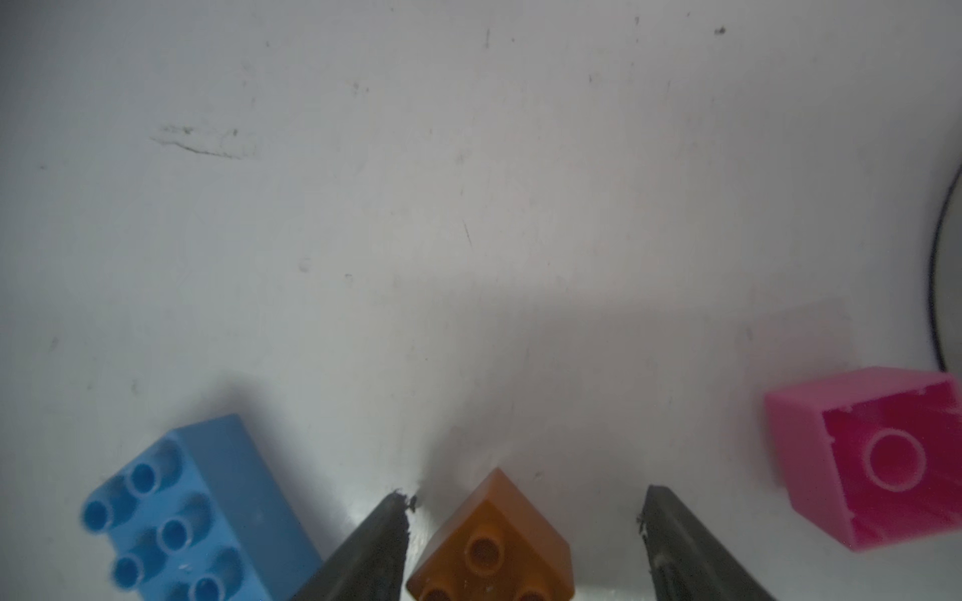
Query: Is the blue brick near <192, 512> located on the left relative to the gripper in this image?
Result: yes
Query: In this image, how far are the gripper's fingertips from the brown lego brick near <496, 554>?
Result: 14 mm
